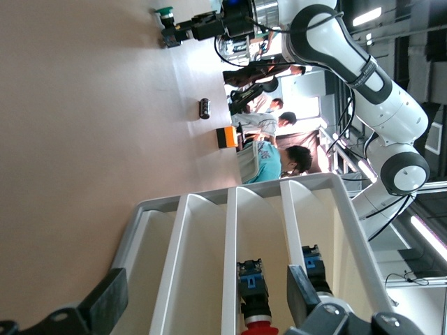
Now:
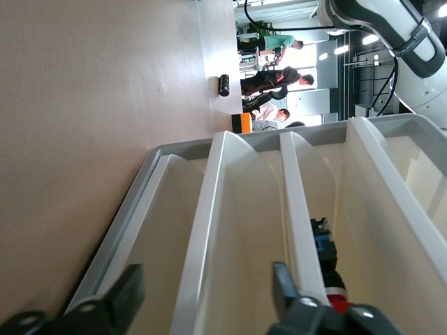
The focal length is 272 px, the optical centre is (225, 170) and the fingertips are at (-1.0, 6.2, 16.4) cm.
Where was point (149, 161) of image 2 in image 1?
[134, 217]
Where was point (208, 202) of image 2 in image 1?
[174, 250]
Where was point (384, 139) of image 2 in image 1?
[310, 193]
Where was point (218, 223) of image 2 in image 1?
[183, 262]
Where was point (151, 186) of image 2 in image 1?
[137, 239]
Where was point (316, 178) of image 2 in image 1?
[263, 223]
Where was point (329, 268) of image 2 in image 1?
[261, 299]
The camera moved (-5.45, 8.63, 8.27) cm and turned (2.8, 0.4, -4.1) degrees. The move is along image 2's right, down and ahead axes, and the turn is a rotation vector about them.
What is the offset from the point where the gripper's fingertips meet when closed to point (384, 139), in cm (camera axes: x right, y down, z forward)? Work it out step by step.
In image 1: (310, 193)
Lens distortion: small
Corrected for the turn = (310, 193) rotated by (-2.8, -0.4, 4.1) degrees = (306, 212)
Shift in x = 306 - 384 = -78 px
Pixels from centre = 306 - 225 = 81 px
Depth = (focal length · move right - pixels from centre · move ahead) / shift = (272 · (-5.45) - 81 · 8.27) / (-78) = (-1482.4 - 669.87) / (-78) = -2152.27 / (-78) = 27.6 cm
Right of the camera ≈ 16.3 cm
Down from the camera ≈ -3.2 cm
Offset = (right, down, depth) - fingertips = (16.3, -3.2, 27.6) - (-1.0, 6.2, 16.4) = (17.3, -9.4, 11.2) cm
Between the fingers? no
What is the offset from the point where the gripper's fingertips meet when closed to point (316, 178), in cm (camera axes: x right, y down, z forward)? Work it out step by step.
In image 1: (263, 223)
Lens distortion: small
Corrected for the turn = (263, 223) rotated by (-2.8, -0.4, 4.1) degrees = (257, 239)
Shift in y = 239 - 178 = 61 px
Pixels from centre = 239 - 170 = 69 px
Depth = (focal length · move down - pixels from centre · move ahead) / shift = (272 · 8.63 - 69 · 8.27) / 61 = (2347.36 - 570.63) / 61 = 1776.73 / 61 = 29.1 cm
Right of the camera = (x - centre x) · depth / focal length = (316 - 225) · 29.1 / 272 = 9.7 cm
Down from the camera = (y - centre y) · depth / focal length = (178 - 170) · 29.1 / 272 = 0.9 cm
Offset = (right, down, depth) - fingertips = (9.7, 0.9, 29.1) - (-1.0, 6.2, 16.4) = (10.7, -5.3, 12.7) cm
Between the fingers? no
